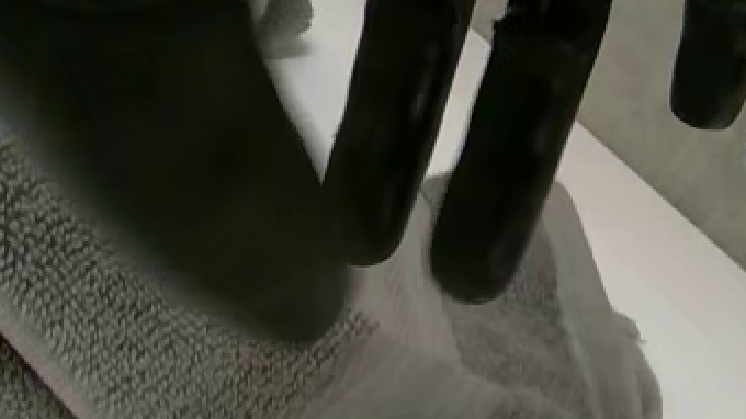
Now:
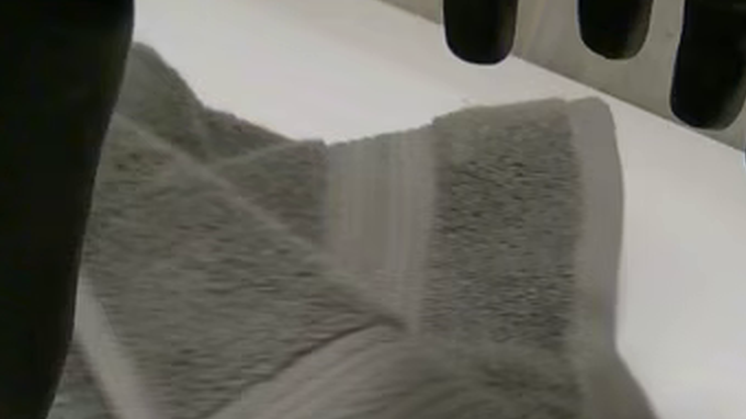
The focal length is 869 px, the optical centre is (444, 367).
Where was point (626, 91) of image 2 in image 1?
[742, 254]
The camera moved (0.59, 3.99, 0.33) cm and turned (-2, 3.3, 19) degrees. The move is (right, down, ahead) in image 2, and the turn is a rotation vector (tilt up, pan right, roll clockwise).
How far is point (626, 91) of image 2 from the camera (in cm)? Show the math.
Match in image 1: (742, 254)
Lens distortion: small
Without the rotation = (742, 254) rotated by (2, -3.3, -19) degrees = (633, 144)
Shift in y = 144 − 91 = 53 px
Pixels from centre = 144 − 367 = -223 px
Depth = (focal length × move down − pixels from centre × move ahead) / shift = (869 × 3.99 − (-223) × 0.33) / 53 = (3467.31 − (-73.59)) / 53 = 3540.9 / 53 = 66.8 cm
